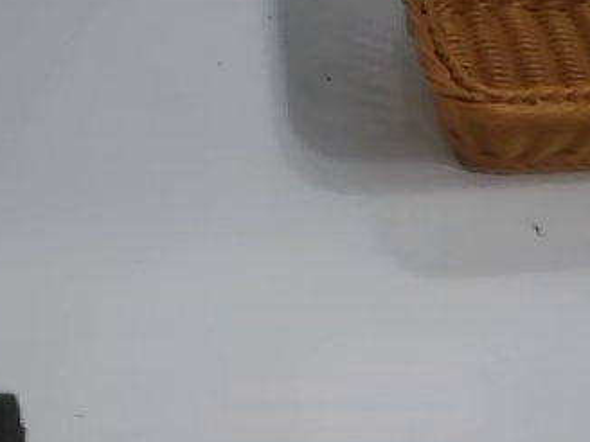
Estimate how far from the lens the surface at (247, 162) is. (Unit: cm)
43.4

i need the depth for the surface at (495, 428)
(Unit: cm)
35.2

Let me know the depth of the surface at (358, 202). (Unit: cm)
42.0

